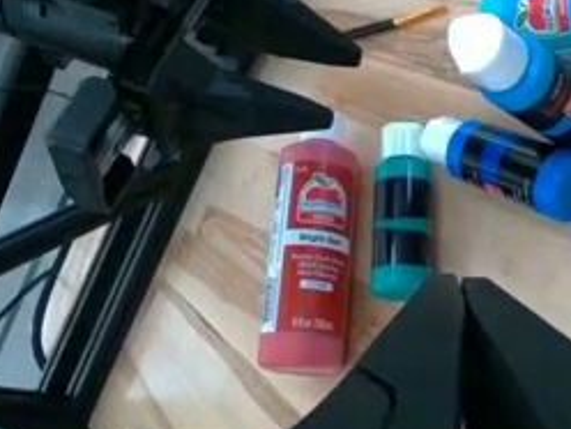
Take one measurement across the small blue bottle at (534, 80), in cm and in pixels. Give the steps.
Real size ≈ 3.0 cm
Opposite edges: (508, 112), (553, 57)
Apparent size = √((553 − 508)² + (112 − 57)²) = 71 px
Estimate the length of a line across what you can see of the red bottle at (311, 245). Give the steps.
Real size ≈ 4.6 cm
Opposite edges: (272, 241), (350, 249)
Apparent size = √((350 − 272)² + (249 − 241)²) = 78 px
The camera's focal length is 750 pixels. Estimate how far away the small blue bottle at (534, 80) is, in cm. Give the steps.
Distance from the camera = focal length × real size ÷ apparent size = 750 × 3.0 ÷ 71 = 31.7 cm
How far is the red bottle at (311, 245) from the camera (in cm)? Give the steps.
Distance from the camera = focal length × real size ÷ apparent size = 750 × 4.6 ÷ 78 = 44.2 cm
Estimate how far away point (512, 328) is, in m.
0.085
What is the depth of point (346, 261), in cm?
44.2
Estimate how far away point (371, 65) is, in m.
0.511
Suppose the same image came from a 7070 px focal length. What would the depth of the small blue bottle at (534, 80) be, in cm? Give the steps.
Distance from the camera = focal length × real size ÷ apparent size = 7070 × 3.0 ÷ 71 = 298.7 cm
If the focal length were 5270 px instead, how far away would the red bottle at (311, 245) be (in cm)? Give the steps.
Distance from the camera = focal length × real size ÷ apparent size = 5270 × 4.6 ÷ 78 = 310.8 cm
